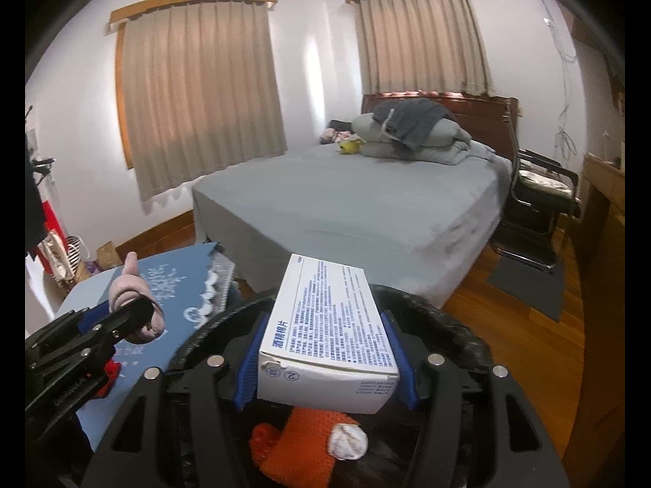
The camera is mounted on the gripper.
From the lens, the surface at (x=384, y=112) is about 47 in away.
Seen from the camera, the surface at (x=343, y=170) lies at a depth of 45 in.
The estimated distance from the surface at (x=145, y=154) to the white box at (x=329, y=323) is 90 in.
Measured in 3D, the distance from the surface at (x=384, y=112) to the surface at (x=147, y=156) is 78 in.
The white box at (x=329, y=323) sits 4 in from the camera.
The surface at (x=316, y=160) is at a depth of 58 in.
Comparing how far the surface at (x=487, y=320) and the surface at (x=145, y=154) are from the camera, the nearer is the surface at (x=487, y=320).
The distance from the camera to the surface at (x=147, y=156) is 57 in.
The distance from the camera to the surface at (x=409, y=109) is 41 in.
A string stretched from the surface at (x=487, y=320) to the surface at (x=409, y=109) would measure 46 in.
